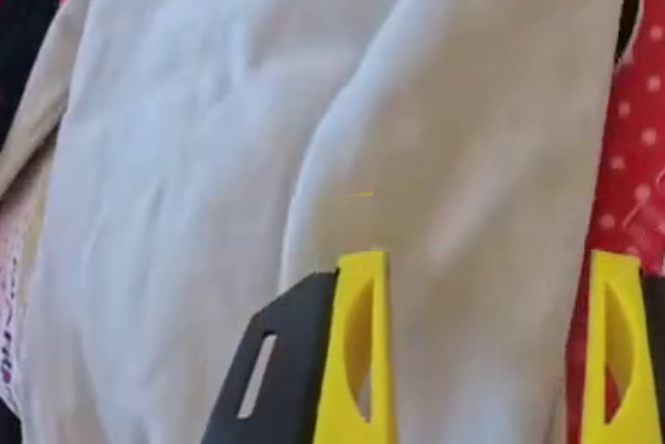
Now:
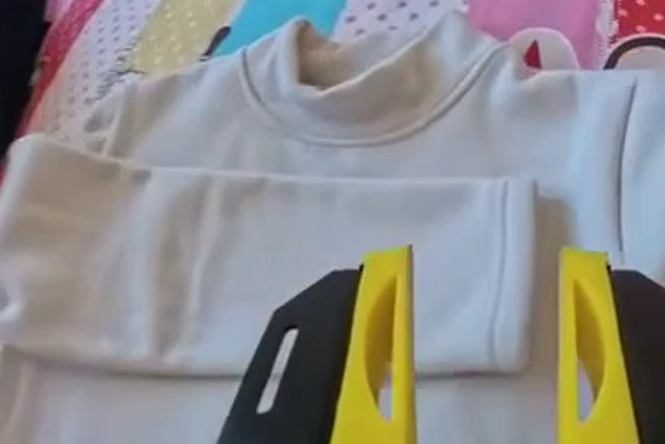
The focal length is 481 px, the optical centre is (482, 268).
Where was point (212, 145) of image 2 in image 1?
[174, 70]
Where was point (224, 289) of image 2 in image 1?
[178, 187]
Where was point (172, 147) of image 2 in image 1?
[147, 79]
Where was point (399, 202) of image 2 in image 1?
[308, 85]
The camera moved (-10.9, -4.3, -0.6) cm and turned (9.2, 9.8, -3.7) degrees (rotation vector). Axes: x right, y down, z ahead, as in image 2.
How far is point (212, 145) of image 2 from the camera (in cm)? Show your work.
In image 1: (174, 70)
Lens distortion: too large to triangulate
Estimated depth ≈ 33.2 cm
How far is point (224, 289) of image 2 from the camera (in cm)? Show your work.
In image 1: (178, 187)
Lens distortion: too large to triangulate
Estimated depth ≈ 28.7 cm
